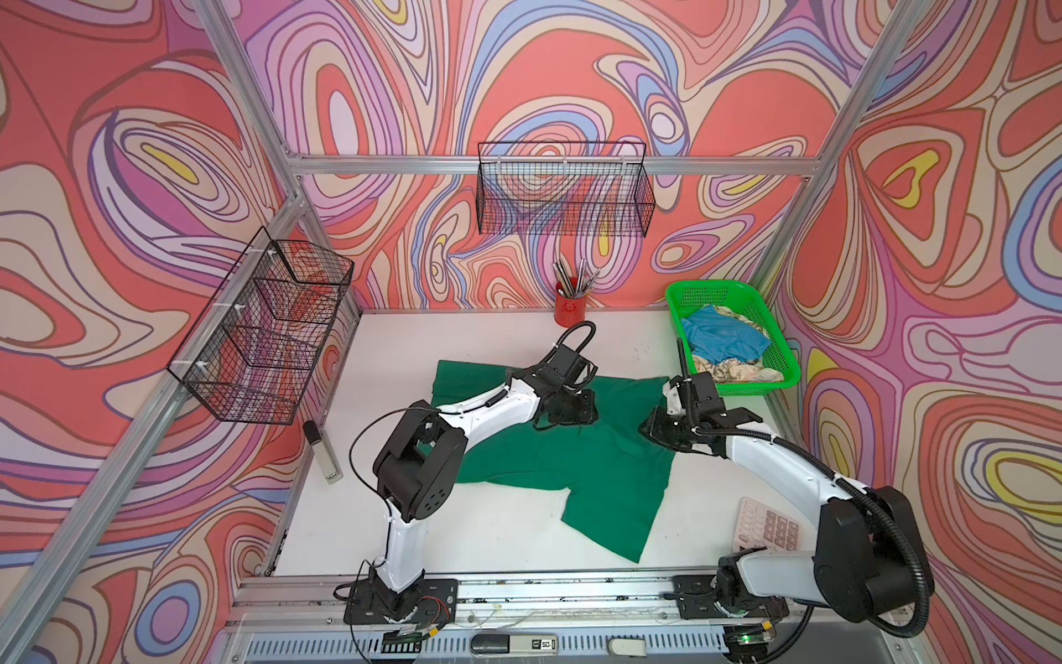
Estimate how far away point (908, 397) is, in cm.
72.3
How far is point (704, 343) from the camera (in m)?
1.090
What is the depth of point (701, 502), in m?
0.868
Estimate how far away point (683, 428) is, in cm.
74.5
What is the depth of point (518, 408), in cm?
62.8
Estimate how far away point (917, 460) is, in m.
0.703
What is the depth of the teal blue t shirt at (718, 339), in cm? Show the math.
Actual size ≈ 22.2 cm
Edges: (680, 319), (755, 359)
Apparent size = √((755 - 680)² + (359 - 319)²) = 85 px
Focal length ≈ 410 px
Distance = focal length · actual size / apparent size = 410 · 22.2 / 85 = 107.1 cm
